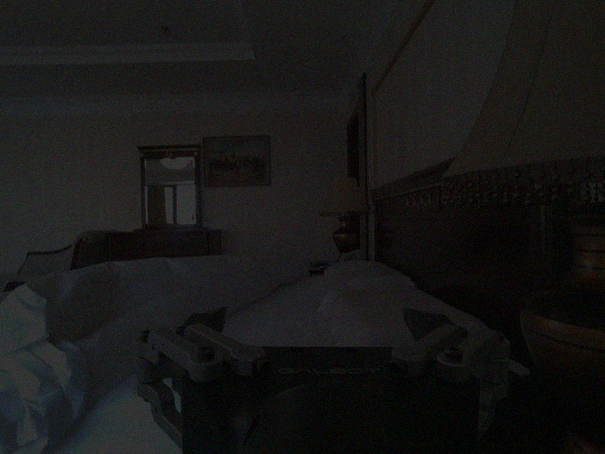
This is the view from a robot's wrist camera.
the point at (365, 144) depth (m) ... 3.26
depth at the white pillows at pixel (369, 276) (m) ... 1.87
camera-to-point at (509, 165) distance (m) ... 0.39
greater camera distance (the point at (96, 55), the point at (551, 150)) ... point at (96, 55)
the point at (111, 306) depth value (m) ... 1.14
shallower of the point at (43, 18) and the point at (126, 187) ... point at (43, 18)
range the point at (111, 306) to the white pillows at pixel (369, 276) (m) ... 1.19
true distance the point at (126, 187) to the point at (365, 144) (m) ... 2.91
